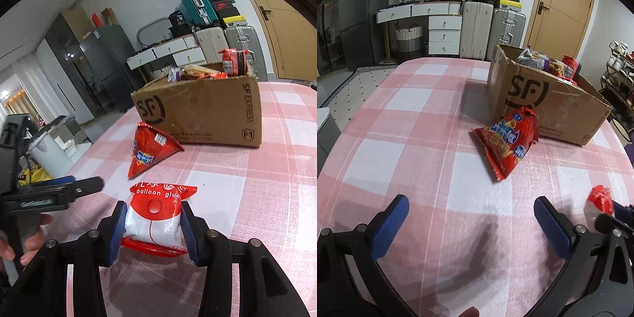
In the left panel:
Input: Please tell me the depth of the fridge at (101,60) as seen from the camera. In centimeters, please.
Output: About 197.1 cm.
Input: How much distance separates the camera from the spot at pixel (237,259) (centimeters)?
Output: Roughly 6.1 cm.
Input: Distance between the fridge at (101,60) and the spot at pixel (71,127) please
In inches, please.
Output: That's roughly 49.2 in.
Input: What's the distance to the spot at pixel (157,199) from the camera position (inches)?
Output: Roughly 4.9 in from the viewpoint.
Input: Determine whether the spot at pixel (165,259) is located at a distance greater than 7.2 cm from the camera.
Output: yes
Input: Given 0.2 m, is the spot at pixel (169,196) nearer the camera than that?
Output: yes
